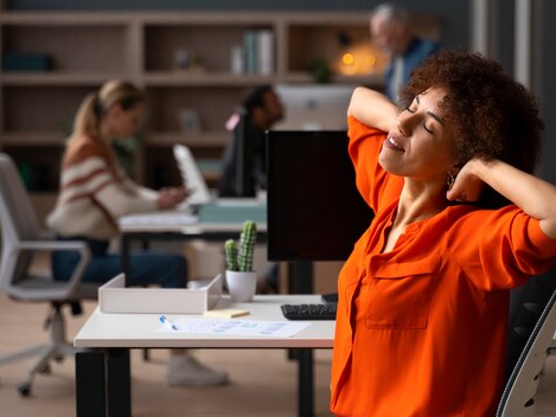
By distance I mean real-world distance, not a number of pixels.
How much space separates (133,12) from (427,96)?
733 cm

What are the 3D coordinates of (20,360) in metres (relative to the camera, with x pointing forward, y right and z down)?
(5.09, -1.08, 0.64)

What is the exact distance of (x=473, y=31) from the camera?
928 centimetres

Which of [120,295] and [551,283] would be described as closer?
[551,283]

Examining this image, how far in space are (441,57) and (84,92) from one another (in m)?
7.57

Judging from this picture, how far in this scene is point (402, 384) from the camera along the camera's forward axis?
7.17ft

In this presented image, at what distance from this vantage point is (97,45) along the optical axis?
9.53 m

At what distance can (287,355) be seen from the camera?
510cm

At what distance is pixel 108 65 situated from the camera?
9.55m

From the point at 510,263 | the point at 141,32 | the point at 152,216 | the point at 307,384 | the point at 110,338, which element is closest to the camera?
the point at 510,263

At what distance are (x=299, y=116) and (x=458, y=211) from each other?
14.0ft

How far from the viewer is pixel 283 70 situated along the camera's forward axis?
360 inches

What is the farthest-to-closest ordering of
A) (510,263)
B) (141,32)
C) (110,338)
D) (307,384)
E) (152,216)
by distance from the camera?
(141,32)
(152,216)
(307,384)
(110,338)
(510,263)

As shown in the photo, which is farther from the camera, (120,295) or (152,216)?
(152,216)

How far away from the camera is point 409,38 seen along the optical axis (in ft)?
24.7

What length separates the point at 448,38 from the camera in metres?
9.45

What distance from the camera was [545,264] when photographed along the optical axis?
6.69 feet

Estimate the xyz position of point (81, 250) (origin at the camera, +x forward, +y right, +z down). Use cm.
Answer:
(458, -74, 16)

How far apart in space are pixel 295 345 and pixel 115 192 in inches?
98.2

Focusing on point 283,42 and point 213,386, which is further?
point 283,42

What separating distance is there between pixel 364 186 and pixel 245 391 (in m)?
2.14

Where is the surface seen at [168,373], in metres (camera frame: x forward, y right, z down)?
(4.72, -0.42, 0.64)

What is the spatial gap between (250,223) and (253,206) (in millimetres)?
1807
